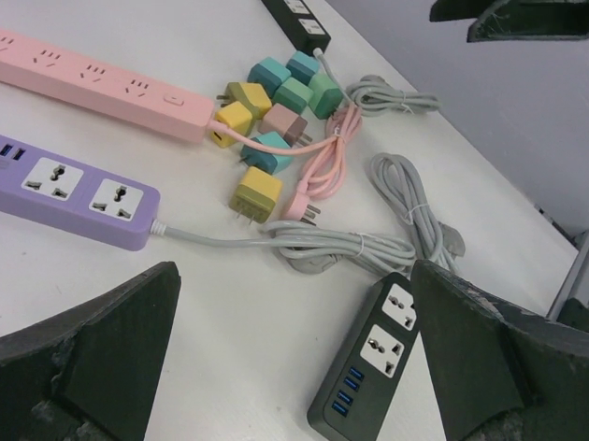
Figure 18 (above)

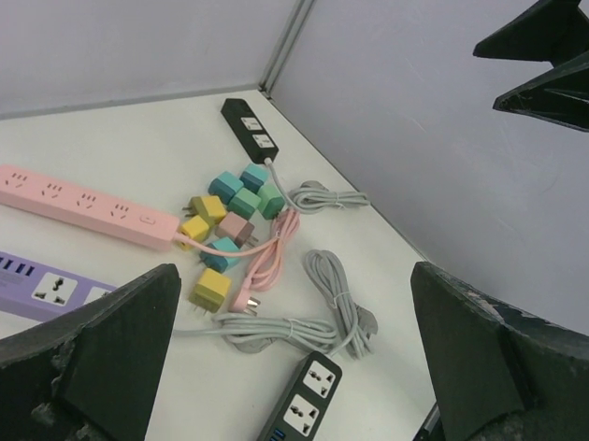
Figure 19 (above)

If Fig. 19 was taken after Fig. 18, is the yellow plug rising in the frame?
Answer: No
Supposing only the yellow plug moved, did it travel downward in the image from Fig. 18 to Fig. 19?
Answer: Yes
